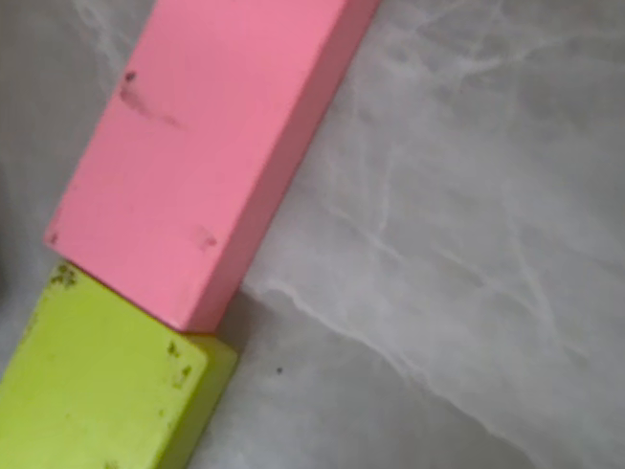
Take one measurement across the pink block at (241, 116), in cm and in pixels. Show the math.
Physical size ≈ 3.0 cm
Edges: (130, 62), (306, 147)
Size in pixels = √((306 - 130)² + (147 - 62)²) = 195 px
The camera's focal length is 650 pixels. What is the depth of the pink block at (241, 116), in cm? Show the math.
Distance = focal length · physical size / size in pixels = 650 · 3.0 / 195 = 10.0 cm
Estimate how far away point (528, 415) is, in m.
0.093
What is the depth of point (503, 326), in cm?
9.6
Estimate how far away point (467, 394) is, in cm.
9.6
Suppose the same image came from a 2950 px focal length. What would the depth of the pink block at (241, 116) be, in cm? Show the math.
Distance = focal length · physical size / size in pixels = 2950 · 3.0 / 195 = 45.4 cm
